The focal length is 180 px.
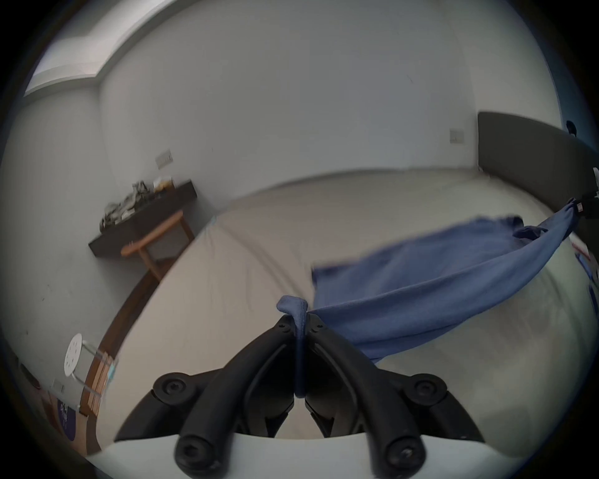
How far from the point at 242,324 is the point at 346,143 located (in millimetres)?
1092

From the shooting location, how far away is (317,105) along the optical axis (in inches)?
33.54

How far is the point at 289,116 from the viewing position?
35.35 inches

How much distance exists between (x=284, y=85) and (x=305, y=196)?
0.71 m

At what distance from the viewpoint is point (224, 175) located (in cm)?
110.6

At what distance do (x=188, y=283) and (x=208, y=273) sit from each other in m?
0.08

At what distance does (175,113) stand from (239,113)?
0.51 m

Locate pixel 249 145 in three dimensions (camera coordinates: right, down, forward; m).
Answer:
(-0.324, -0.608, 0.997)

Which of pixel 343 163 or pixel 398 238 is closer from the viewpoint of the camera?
pixel 398 238

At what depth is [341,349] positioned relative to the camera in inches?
2.76

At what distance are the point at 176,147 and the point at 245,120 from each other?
576 millimetres

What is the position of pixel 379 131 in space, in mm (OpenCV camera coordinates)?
(499, -690, 909)

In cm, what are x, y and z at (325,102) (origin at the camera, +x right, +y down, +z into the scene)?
(15.4, -82.0, 83.9)

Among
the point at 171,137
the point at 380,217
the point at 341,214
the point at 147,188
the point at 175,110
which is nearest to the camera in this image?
the point at 380,217

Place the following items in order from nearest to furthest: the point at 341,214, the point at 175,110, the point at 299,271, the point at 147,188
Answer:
the point at 299,271 → the point at 341,214 → the point at 175,110 → the point at 147,188

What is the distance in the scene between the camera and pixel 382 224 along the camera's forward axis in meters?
0.52

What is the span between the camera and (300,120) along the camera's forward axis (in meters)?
0.91

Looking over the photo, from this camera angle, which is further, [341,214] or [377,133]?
[377,133]

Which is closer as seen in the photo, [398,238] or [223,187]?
[398,238]

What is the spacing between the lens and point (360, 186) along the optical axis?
2.754 feet

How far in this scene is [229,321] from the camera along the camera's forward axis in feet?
1.11

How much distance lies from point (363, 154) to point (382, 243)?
81.0cm

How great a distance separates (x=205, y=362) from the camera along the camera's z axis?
0.26 meters
